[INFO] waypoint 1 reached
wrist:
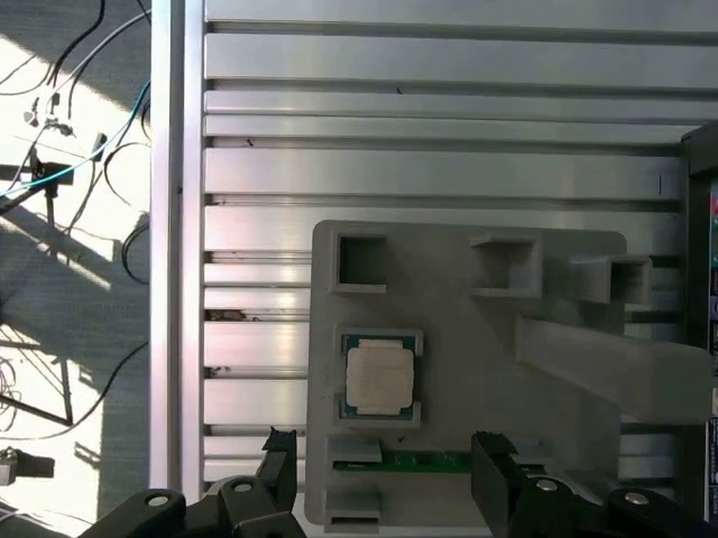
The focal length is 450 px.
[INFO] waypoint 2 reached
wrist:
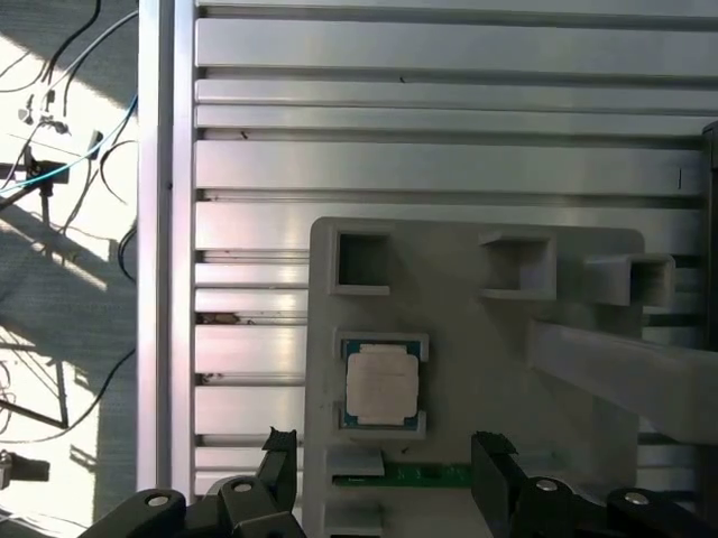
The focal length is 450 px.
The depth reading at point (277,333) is 287 millimetres.
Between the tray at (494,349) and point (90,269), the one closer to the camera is the tray at (494,349).
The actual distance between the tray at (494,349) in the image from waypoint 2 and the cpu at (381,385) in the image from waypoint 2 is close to 77 millimetres.
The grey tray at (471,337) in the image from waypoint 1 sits 303 millimetres from the camera.
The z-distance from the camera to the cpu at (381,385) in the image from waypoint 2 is 268 millimetres.
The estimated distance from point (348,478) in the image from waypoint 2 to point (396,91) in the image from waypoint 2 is 243 millimetres.
